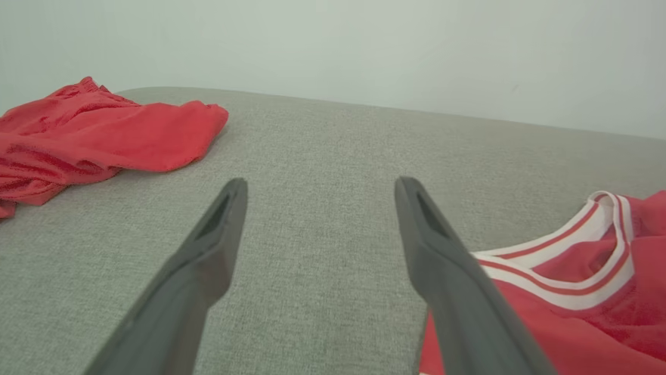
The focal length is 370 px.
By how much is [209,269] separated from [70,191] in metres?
0.260

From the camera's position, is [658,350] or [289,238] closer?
[658,350]

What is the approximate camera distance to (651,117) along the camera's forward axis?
630 millimetres

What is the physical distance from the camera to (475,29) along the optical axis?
1.881 feet

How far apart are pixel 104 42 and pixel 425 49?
1.788 ft

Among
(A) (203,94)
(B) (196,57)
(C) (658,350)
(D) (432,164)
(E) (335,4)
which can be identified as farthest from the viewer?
(B) (196,57)

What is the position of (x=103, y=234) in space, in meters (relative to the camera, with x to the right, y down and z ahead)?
(-0.155, 0.032, 0.239)

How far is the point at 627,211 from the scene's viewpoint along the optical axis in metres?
0.279

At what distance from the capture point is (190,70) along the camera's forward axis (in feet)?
2.051

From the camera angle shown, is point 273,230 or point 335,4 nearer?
point 273,230

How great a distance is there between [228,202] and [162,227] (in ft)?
0.582

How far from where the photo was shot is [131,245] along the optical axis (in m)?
0.234

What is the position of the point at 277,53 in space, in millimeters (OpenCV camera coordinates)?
(-93, -225, 605)

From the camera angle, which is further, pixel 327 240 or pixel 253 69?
pixel 253 69

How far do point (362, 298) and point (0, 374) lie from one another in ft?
0.617

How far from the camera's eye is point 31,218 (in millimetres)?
248

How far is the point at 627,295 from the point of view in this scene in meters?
0.213

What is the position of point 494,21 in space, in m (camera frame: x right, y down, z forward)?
(0.250, -0.257, 0.566)

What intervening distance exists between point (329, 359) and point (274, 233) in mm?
93

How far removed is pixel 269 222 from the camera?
260 mm

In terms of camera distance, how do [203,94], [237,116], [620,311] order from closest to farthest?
[620,311] < [237,116] < [203,94]

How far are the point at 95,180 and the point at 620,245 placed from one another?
1.258 ft

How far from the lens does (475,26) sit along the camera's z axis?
1.873ft
